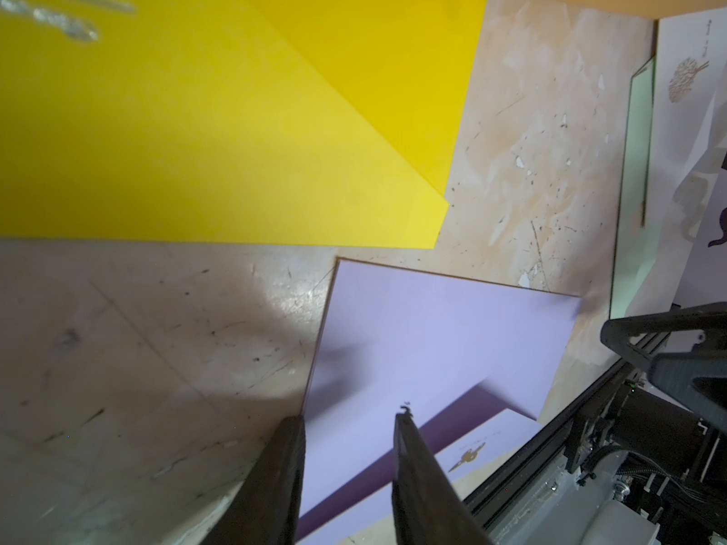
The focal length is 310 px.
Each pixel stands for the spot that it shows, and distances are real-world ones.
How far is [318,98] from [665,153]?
0.297m

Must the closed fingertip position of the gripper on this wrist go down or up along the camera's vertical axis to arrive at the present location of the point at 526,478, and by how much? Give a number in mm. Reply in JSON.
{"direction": "down", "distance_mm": 115}

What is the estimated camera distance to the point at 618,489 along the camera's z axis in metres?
0.631

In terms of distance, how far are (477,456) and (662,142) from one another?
24.4 centimetres

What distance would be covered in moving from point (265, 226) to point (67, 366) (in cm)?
4.7

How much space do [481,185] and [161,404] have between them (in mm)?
125

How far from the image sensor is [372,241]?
0.312ft

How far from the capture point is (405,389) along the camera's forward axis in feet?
0.429

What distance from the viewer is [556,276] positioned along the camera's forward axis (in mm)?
198

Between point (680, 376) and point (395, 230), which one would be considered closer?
point (395, 230)

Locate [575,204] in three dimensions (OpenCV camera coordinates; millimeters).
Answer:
(122, -37, 185)

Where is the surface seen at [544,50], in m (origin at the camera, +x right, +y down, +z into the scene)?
(0.072, -0.084, 0.126)

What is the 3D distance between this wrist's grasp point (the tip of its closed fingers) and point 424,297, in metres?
0.055

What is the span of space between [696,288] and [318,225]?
2.418 feet

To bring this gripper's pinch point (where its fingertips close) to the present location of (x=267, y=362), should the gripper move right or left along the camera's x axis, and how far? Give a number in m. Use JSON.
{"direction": "left", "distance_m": 0.020}

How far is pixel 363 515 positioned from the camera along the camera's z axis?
13.7cm

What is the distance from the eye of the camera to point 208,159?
5.9 cm

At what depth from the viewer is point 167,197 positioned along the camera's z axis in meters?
0.057

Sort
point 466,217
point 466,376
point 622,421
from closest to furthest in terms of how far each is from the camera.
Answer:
1. point 466,217
2. point 466,376
3. point 622,421

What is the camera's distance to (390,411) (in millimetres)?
129

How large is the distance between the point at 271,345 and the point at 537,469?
31.3cm

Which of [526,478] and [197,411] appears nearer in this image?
[197,411]

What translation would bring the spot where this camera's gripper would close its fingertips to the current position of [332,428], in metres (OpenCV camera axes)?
(-0.004, 0.004, 0.013)

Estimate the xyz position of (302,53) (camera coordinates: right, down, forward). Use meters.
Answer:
(-0.014, -0.045, 0.065)

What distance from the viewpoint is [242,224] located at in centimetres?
6.8

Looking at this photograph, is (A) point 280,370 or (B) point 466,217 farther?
(B) point 466,217

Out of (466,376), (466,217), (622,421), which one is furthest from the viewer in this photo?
(622,421)
